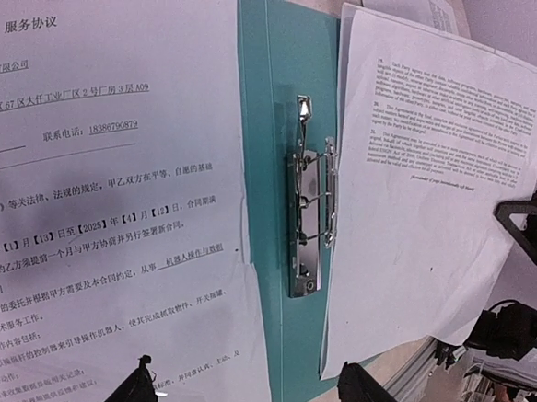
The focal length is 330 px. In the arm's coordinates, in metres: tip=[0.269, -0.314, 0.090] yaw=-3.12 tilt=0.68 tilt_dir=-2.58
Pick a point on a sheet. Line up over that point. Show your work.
Sheet: pixel (98, 238)
Where the gripper would land: (157, 307)
Error right in the picture ~ -0.026 m
Error up in the picture ~ 0.040 m
Picture right, in the arm's axes = (cos(yaw), sin(yaw)) = (cos(-3.12), sin(-3.12)) = (-1.000, -0.022)
Picture up, in the arm's axes = (-sin(yaw), cos(yaw)) = (0.022, -1.000)
Move = error right * picture right + error up * picture up = -0.026 * (-1.000, -0.022) + 0.040 * (0.022, -1.000) = (0.027, -0.039) m
New position = tip + move = (0.269, -0.314) + (0.027, -0.039) = (0.296, -0.353) m
Length of the move = sqrt(0.027**2 + (-0.039)**2) = 0.047 m
Lined up before moving (within 0.02 m)? 0.047 >= 0.02, so no
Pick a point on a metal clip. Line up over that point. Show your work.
Metal clip: pixel (312, 236)
Where the gripper would land: (157, 307)
Error right in the picture ~ 0.104 m
Error up in the picture ~ 0.026 m
Picture right, in the arm's axes = (cos(yaw), sin(yaw)) = (cos(-3.12), sin(-3.12)) = (-1.000, -0.022)
Picture up, in the arm's axes = (-sin(yaw), cos(yaw)) = (0.022, -1.000)
Move = error right * picture right + error up * picture up = 0.104 * (-1.000, -0.022) + 0.026 * (0.022, -1.000) = (-0.103, -0.028) m
New position = tip + move = (0.269, -0.314) + (-0.103, -0.028) = (0.166, -0.342) m
Length of the move = sqrt((-0.103)**2 + (-0.028)**2) = 0.107 m
Lined up before moving (within 0.02 m)? 0.107 >= 0.02, so no
